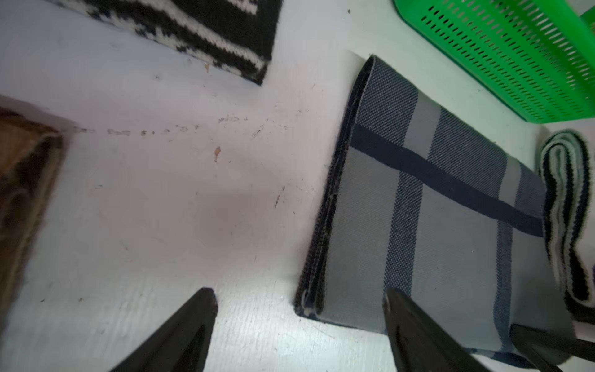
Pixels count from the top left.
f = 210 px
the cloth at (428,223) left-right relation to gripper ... right
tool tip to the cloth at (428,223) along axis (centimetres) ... 9
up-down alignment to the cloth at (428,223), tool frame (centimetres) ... 3 down
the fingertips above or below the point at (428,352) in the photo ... above
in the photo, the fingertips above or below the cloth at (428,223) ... below
